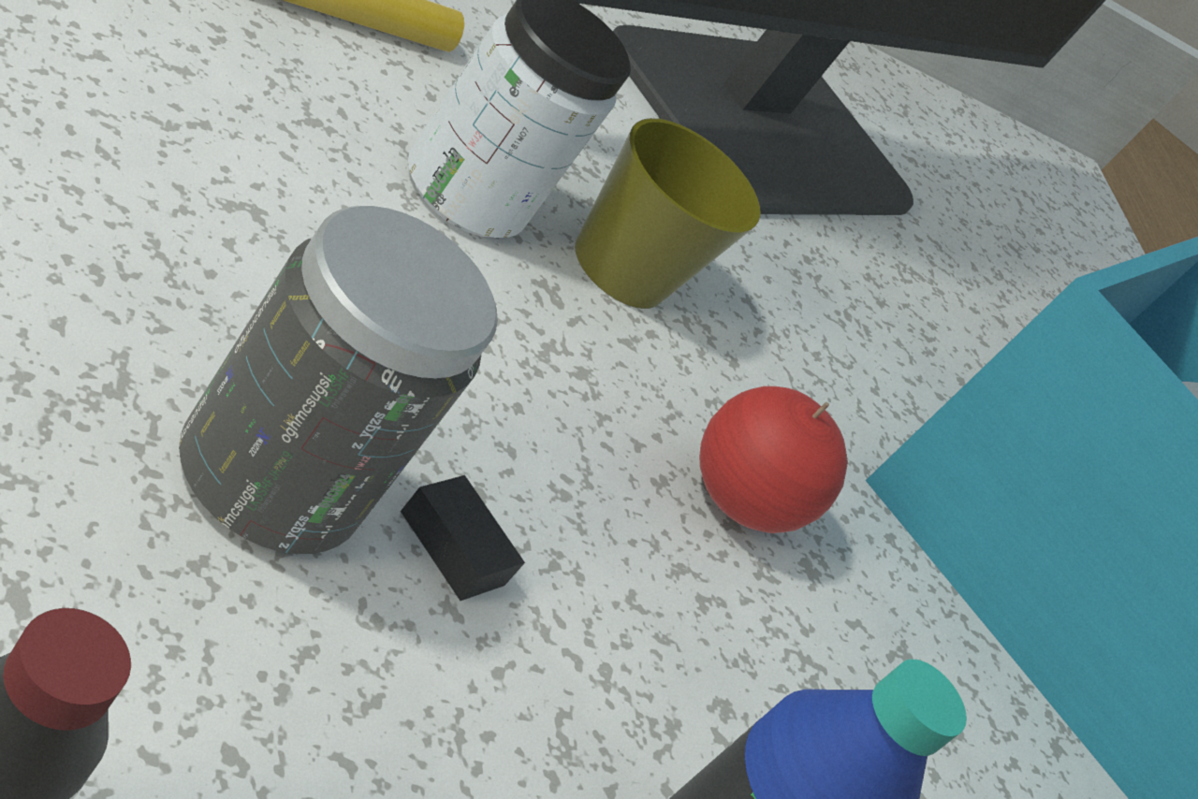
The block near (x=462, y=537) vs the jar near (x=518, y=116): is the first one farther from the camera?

no

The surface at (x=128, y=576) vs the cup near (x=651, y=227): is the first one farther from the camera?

no

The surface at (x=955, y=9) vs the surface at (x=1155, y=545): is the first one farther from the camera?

yes

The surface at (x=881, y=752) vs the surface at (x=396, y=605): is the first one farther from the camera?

no

